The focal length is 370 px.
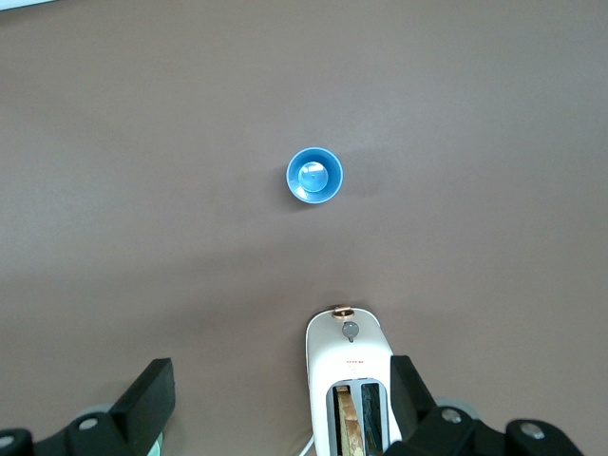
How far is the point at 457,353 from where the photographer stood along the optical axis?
684mm

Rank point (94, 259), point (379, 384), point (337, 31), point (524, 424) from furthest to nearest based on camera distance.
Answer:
point (94, 259) → point (337, 31) → point (379, 384) → point (524, 424)

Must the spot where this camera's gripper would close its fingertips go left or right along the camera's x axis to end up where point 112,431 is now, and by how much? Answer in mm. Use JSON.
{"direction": "left", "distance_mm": 43}

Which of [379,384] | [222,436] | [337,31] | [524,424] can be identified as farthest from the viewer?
[222,436]

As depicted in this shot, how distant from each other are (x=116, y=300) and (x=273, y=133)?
0.421 meters

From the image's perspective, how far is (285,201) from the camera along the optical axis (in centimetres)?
65.1

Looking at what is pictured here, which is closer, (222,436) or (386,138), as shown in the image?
(386,138)

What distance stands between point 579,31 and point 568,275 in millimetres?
418

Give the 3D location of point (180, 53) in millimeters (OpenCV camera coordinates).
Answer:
(-214, -298, 619)

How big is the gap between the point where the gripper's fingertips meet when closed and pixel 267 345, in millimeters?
549

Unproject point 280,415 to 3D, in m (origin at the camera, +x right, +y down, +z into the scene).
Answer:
(-0.050, 0.359, 0.704)

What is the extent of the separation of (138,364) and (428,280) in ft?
1.859

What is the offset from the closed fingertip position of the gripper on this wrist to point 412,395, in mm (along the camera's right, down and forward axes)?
(45, -6, -45)

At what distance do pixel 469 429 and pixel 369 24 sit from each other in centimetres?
65.0

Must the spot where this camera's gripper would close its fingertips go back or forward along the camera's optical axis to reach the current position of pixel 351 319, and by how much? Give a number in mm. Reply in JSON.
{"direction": "forward", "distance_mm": 449}

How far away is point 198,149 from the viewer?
64.0 centimetres

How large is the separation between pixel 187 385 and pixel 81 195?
1.319ft

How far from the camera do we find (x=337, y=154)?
64.0 cm

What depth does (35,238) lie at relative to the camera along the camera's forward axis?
2.174 feet

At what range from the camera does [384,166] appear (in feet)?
2.103

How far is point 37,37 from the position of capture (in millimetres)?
616

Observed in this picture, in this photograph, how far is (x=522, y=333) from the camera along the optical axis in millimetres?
678

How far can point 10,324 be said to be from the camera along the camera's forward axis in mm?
685

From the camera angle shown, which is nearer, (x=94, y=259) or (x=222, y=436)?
(x=94, y=259)

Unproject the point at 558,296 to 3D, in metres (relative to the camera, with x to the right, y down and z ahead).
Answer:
(0.461, 0.124, 0.667)

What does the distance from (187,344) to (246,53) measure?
0.532 meters

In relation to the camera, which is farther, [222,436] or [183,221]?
[222,436]
